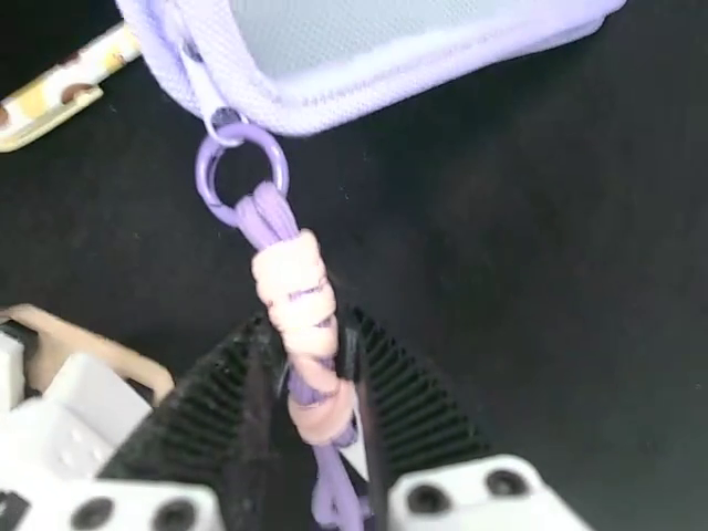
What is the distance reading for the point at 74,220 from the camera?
0.655 ft

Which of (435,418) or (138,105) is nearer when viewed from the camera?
(435,418)

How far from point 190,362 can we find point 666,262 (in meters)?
0.25

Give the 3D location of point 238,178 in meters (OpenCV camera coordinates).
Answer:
(-0.053, -0.037, 0.211)

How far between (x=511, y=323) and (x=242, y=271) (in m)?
0.14

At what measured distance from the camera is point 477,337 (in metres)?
0.26

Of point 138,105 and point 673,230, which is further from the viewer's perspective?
point 673,230

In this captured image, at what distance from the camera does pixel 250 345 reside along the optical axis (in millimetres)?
118

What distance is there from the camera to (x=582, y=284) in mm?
266

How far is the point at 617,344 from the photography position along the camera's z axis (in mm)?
281

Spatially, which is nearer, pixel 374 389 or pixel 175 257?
pixel 374 389

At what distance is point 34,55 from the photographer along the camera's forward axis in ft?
0.60

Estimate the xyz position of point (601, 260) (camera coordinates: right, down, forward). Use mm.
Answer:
(126, -3, 265)

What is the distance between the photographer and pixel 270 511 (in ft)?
0.81

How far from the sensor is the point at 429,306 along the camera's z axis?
0.808ft

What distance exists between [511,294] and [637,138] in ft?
0.33

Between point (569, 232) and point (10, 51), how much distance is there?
254 mm
